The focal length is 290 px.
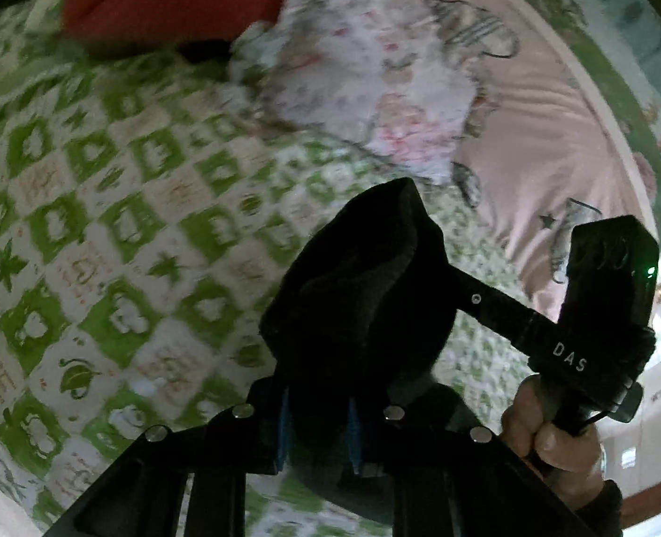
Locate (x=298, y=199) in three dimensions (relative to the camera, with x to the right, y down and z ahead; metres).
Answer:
(-0.031, -0.067, 0.275)

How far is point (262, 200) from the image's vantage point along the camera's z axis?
24.5cm

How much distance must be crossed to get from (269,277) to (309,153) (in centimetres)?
17.5

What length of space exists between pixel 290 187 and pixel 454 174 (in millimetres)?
402

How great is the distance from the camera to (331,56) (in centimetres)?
25.6

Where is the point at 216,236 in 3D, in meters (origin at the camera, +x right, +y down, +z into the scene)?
(-0.083, -0.024, 0.200)

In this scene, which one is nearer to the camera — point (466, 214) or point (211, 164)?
point (211, 164)

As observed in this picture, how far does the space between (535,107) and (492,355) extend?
468mm

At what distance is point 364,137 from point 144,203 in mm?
274

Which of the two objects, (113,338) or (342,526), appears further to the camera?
(342,526)

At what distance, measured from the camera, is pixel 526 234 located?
522 millimetres

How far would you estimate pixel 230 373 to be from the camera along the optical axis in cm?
16.6

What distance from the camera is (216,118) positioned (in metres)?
0.246

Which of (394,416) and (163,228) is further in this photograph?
(163,228)

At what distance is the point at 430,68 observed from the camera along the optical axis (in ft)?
1.084

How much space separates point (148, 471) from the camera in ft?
0.159

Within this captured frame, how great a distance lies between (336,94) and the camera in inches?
11.34

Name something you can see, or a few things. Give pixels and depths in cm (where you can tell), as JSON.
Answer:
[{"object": "green-and-white checked bedsheet", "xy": [90, 249], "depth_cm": 13.1}, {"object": "black pants", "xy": [372, 272]}, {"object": "pink cloth", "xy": [550, 145]}, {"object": "floral quilt", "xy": [372, 61], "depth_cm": 27.6}]
